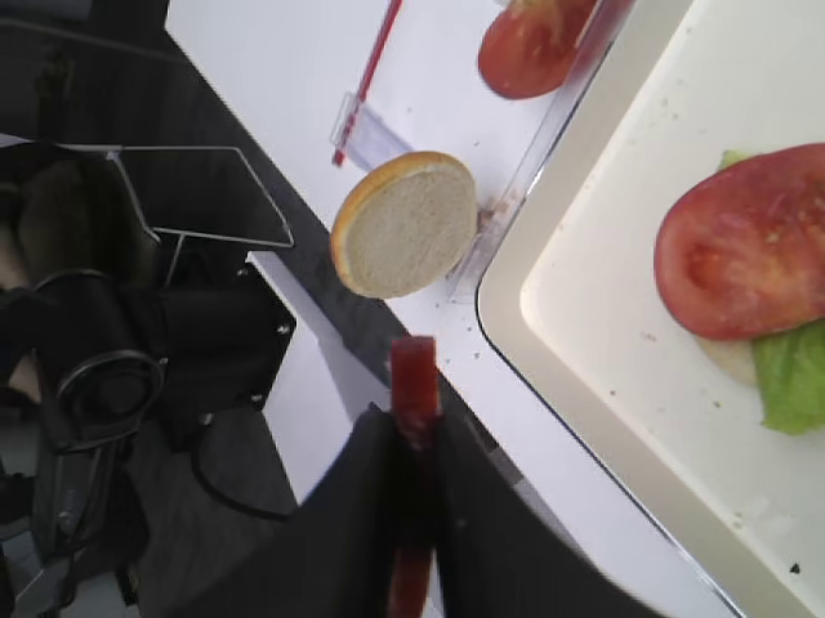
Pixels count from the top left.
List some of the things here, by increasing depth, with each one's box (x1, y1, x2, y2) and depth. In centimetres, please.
green lettuce leaf: [719, 151, 825, 435]; 22.5 cm
red tomato slice: [655, 144, 825, 340]; 22.8 cm
bread bun: [696, 337, 758, 388]; 24.1 cm
red tomato slice: [478, 0, 597, 99]; 27.7 cm
white tray: [481, 0, 825, 617]; 31.4 cm
bread bun: [330, 152, 477, 299]; 32.0 cm
red stick: [333, 0, 402, 166]; 41.6 cm
clear plastic container: [333, 0, 633, 303]; 42.3 cm

